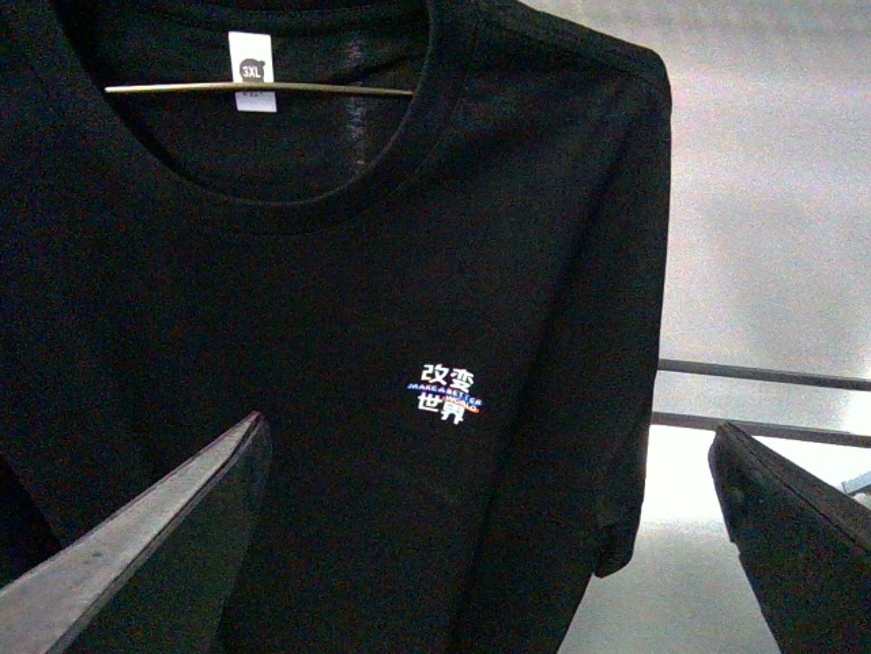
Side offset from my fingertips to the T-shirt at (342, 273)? Roughly 5.4 centimetres to the left.
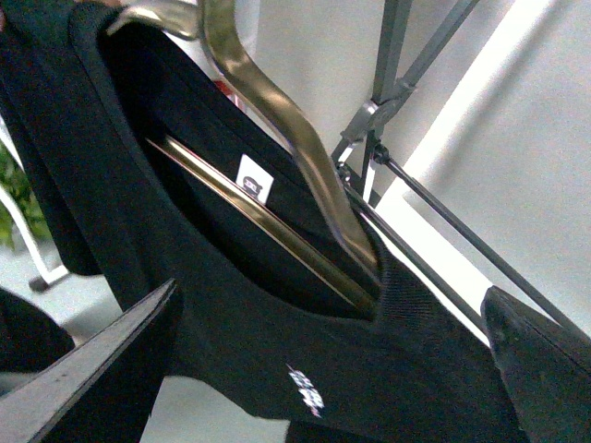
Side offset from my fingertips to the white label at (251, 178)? Roughly 2.8 centimetres to the left.
